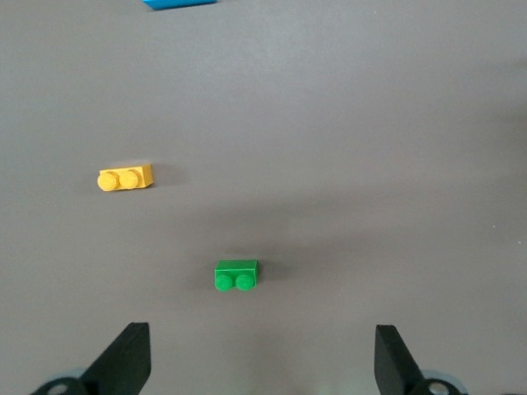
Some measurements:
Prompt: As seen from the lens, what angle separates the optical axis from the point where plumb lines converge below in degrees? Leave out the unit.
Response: 13

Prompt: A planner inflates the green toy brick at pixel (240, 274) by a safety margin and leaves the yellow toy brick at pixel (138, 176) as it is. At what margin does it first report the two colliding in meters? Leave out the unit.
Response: 0.157

